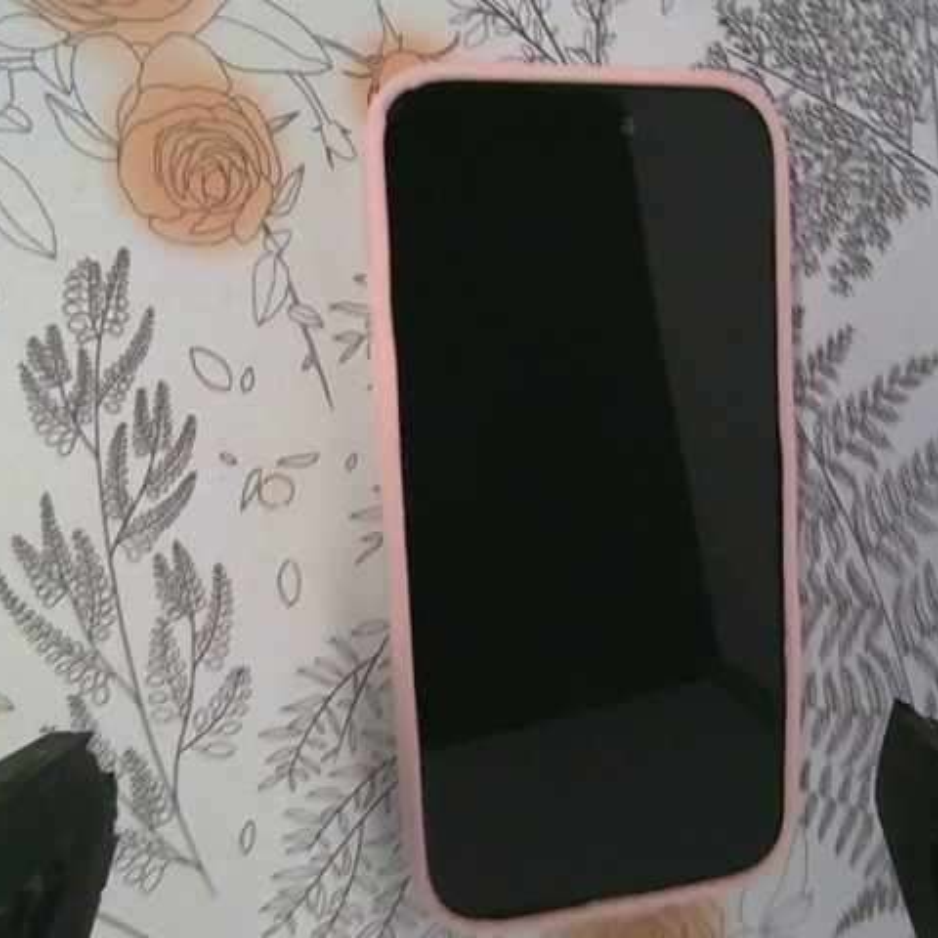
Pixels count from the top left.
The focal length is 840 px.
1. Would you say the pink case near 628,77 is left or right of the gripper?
right
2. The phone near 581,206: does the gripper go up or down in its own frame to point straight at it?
up
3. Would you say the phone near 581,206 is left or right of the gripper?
right
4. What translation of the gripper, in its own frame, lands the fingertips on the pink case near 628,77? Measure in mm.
right 18 mm, then up 72 mm, then forward 87 mm
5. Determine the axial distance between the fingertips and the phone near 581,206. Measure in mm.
78 mm
